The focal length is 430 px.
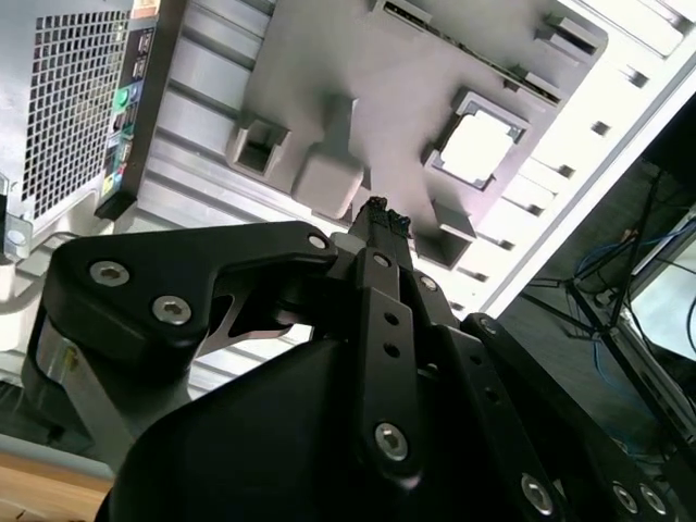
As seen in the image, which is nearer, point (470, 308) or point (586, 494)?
point (586, 494)

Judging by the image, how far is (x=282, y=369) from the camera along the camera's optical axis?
75 millimetres

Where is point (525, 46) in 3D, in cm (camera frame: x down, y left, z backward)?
(-14.8, -12.5, -29.7)

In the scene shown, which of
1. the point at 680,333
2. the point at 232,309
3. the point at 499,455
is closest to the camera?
the point at 499,455

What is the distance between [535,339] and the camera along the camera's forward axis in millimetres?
1555

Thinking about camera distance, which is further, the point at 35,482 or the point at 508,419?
the point at 35,482

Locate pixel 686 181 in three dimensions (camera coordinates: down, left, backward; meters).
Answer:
(-0.195, -0.851, -1.065)

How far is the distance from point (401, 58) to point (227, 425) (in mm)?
300

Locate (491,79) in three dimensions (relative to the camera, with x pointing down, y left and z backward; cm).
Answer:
(-12.9, -10.5, -31.0)

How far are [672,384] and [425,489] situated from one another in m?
1.36

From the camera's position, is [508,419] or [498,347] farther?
[498,347]

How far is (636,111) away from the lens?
32.6 centimetres

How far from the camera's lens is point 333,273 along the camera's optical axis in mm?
117

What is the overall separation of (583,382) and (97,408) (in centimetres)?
190.7

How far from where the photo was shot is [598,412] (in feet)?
5.74

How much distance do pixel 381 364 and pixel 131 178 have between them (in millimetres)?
332

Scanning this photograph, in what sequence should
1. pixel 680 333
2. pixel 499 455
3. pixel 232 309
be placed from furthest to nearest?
pixel 680 333 > pixel 232 309 > pixel 499 455

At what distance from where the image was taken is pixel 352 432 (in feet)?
0.21

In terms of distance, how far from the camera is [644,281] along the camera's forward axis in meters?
1.27

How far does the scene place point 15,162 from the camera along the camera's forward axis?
198mm

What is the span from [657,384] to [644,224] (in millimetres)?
433

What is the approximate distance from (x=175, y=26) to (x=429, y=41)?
173 mm

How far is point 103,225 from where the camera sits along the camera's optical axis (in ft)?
1.03
